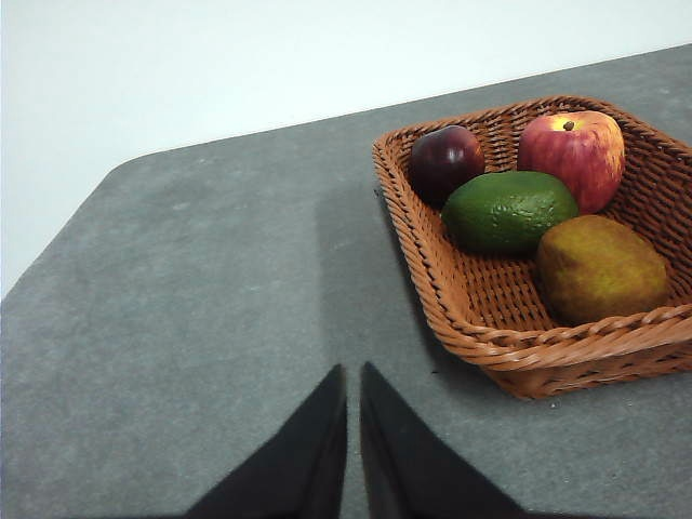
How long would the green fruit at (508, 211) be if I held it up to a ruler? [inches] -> around 3.4 inches
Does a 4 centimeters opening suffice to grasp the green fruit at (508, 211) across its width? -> nope
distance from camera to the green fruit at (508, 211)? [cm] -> around 30.7 centimeters
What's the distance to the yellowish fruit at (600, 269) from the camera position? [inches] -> around 9.7 inches
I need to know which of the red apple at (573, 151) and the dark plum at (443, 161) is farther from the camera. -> the dark plum
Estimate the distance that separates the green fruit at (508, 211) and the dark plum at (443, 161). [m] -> around 0.090 meters
